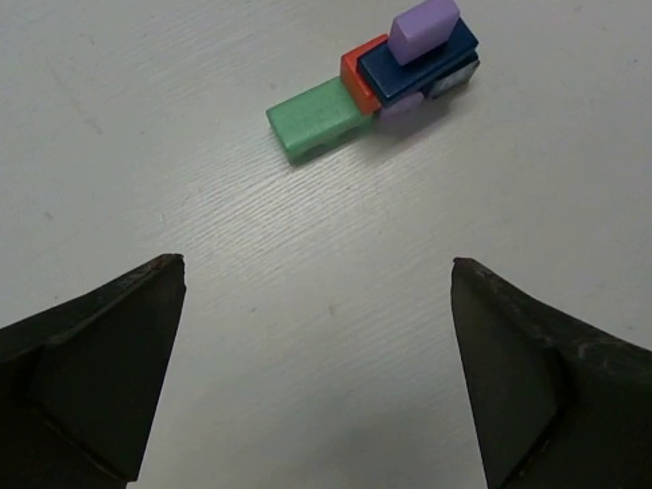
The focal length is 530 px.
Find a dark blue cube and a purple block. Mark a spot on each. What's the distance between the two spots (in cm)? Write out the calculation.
Dark blue cube: pixel (392, 80), depth ≈ 27.4 cm
Purple block: pixel (421, 30), depth ≈ 24.8 cm
Gap across the image ≈ 2.1 cm
Depth gap = 27.4 - 24.8 = 2.6 cm
Total distance = sqrt(gap across the image^2 + depth gap^2) = sqrt(2.1^2 + 2.6^2) = 3.3 cm
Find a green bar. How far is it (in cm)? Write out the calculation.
Position in the image: (321, 114)
Edge pixels: (306, 91), (332, 142)
Apparent size = sqrt((332 - 306)^2 + (142 - 91)^2) = 57 px
Real size ≈ 3.5 cm
Distance from the camera = focal length * real size / apparent size = 530 * 3.5 / 57 = 32.5 cm
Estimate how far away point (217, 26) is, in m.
0.355
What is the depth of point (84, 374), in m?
0.092
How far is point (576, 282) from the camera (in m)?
0.332
